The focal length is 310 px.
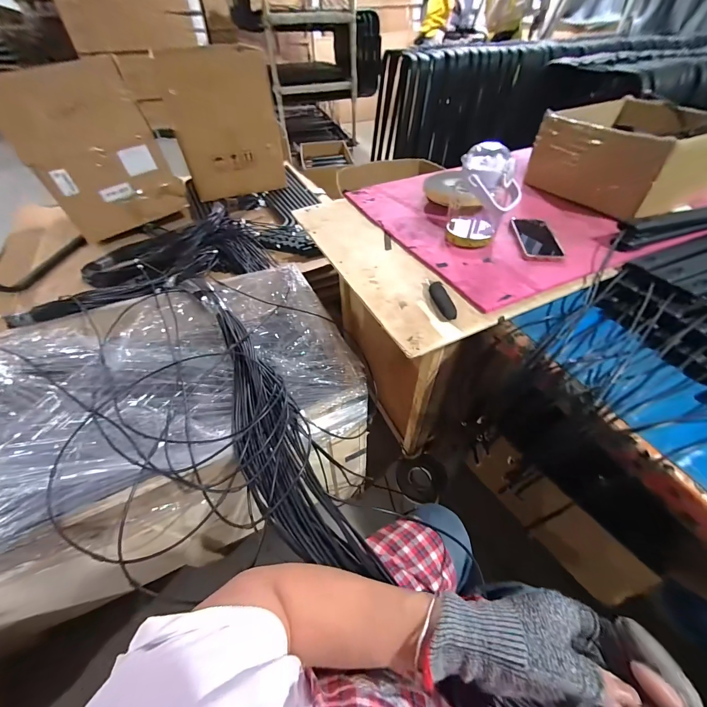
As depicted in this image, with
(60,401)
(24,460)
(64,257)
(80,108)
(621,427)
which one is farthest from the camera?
(64,257)

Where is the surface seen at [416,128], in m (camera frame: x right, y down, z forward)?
(0.432, -1.542, 2.137)

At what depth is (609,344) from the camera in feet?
1.698

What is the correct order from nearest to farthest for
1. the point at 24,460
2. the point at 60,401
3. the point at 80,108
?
the point at 24,460 → the point at 60,401 → the point at 80,108

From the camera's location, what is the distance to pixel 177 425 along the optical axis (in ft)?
1.937

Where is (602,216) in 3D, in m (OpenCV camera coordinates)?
(0.548, -0.301, 0.688)

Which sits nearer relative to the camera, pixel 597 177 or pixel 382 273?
pixel 382 273

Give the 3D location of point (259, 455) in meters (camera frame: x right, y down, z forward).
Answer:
(-0.157, 0.170, 0.523)

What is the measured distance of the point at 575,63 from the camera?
1310 mm

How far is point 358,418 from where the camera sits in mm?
684

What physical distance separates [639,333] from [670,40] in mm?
2419

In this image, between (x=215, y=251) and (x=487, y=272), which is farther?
(x=215, y=251)

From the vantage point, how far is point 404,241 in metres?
0.701

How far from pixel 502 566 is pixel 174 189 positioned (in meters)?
1.710

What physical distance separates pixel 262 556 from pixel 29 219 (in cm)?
174.5

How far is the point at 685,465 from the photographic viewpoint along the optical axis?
0.416m

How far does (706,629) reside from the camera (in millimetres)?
741

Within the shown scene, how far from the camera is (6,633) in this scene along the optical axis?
2.327 ft

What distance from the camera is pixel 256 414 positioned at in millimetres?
569

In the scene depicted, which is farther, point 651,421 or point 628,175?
point 628,175

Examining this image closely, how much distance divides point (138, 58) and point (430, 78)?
1.593 m

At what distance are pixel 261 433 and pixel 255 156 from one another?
1.270 meters

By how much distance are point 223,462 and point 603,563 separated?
866 mm
